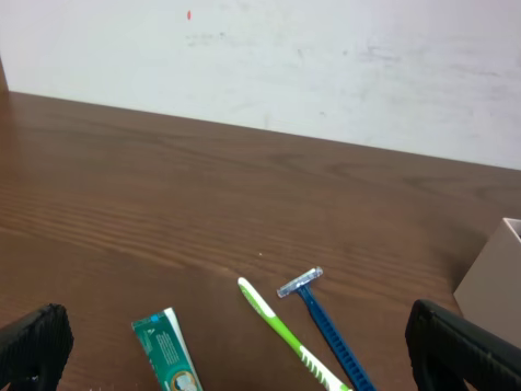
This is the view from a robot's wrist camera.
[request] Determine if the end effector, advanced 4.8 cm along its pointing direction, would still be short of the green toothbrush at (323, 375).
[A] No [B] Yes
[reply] [B]
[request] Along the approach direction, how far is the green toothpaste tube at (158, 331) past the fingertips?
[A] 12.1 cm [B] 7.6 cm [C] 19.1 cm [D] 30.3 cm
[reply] [A]
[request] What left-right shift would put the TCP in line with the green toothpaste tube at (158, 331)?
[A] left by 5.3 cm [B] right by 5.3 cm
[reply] [A]
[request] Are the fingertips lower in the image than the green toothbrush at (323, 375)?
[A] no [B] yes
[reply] [A]
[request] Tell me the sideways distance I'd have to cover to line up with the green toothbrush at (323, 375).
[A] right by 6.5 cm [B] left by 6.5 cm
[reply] [A]
